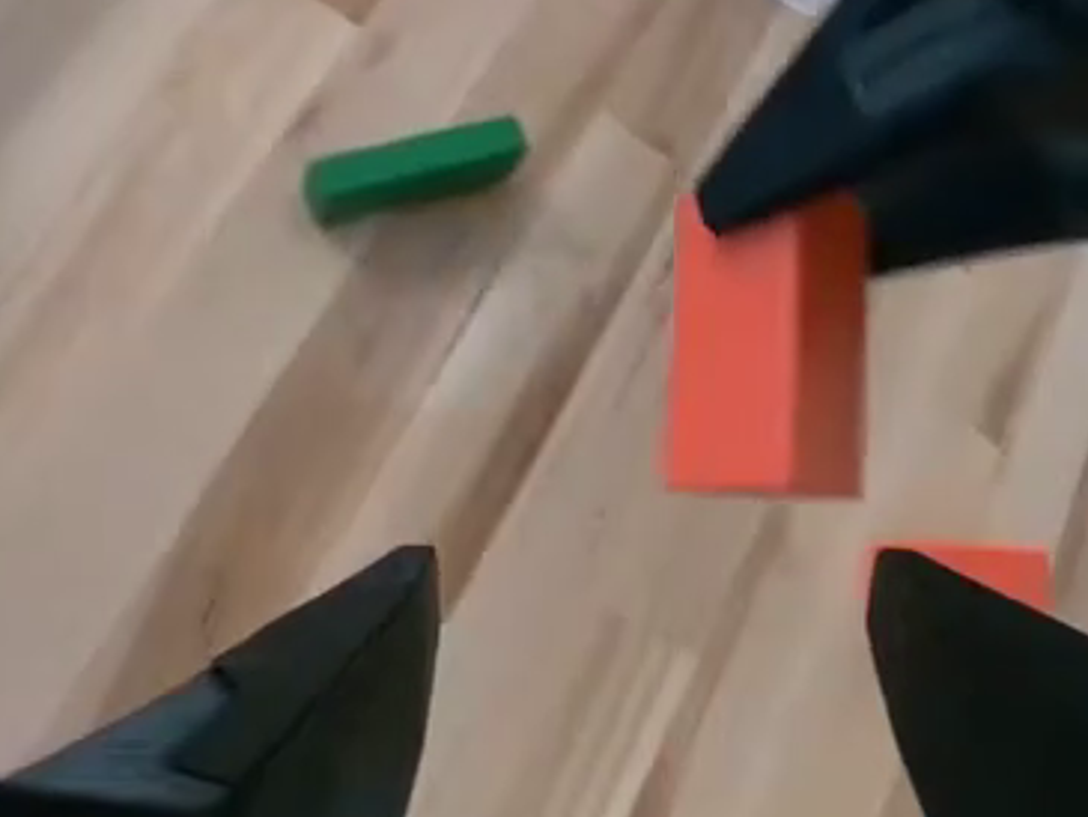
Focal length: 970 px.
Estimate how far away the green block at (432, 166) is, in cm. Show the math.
Physical span ≈ 7.7 cm
Edges: (302, 197), (525, 144)
Apparent span = sqrt((525 - 302)^2 + (197 - 144)^2) = 229 px
Depth = focal length * physical span / apparent span = 970 * 7.7 / 229 = 32.6 cm
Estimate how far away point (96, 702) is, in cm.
27.7
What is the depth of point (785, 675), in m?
0.354
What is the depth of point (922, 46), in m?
0.160
